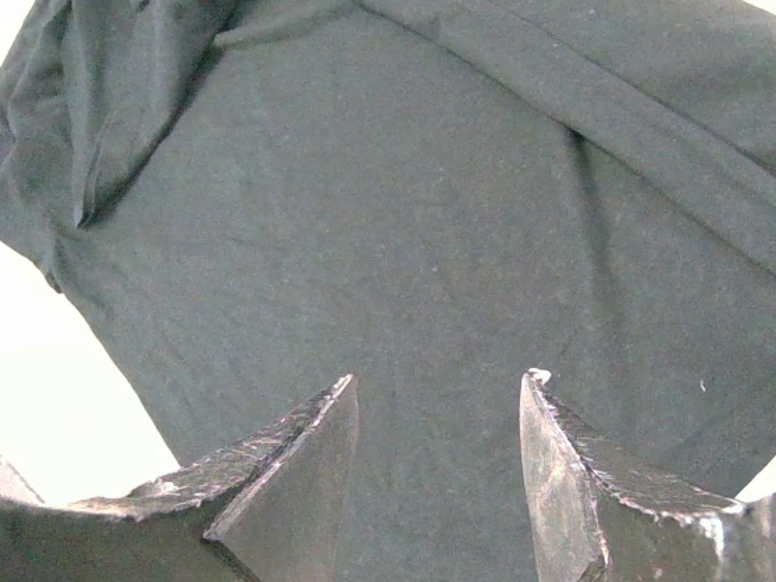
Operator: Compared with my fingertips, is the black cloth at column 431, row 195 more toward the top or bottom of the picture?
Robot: Top
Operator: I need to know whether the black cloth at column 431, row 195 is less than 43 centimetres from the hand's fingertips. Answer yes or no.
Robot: Yes
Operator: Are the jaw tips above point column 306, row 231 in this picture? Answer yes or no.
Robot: No
